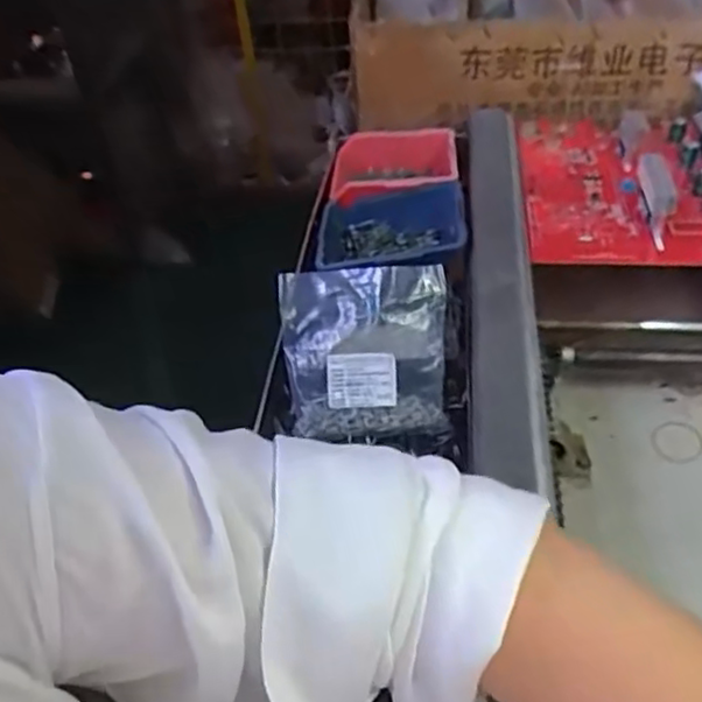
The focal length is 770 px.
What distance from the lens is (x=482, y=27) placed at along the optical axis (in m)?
0.929

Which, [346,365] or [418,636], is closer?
[418,636]

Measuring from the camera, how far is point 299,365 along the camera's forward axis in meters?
0.589

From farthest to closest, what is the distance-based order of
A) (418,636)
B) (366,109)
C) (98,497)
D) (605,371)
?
(366,109) > (605,371) > (418,636) > (98,497)

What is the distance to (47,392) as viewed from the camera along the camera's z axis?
0.259 metres

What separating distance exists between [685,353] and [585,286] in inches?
4.38

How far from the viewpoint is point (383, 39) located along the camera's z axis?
0.964 meters

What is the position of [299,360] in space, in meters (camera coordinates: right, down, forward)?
(-0.040, 0.008, 0.588)

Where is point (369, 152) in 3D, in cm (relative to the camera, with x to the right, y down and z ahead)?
(2.2, -24.0, 92.8)

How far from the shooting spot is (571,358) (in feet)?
2.339

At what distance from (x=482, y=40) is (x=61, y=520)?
2.834 feet

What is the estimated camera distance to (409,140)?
0.910m

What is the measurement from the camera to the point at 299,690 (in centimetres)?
26.9

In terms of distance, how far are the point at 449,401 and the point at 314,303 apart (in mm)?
138

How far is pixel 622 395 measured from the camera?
717 mm

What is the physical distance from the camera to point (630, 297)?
0.718 meters

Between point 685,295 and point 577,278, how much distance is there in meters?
0.101

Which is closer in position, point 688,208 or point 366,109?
point 688,208

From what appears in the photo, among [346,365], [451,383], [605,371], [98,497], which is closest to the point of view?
[98,497]

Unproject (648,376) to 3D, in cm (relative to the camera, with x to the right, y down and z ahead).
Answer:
(28.0, 2.4, 71.8)

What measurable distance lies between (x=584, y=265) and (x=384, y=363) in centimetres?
24.5

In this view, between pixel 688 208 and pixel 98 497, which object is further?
pixel 688 208
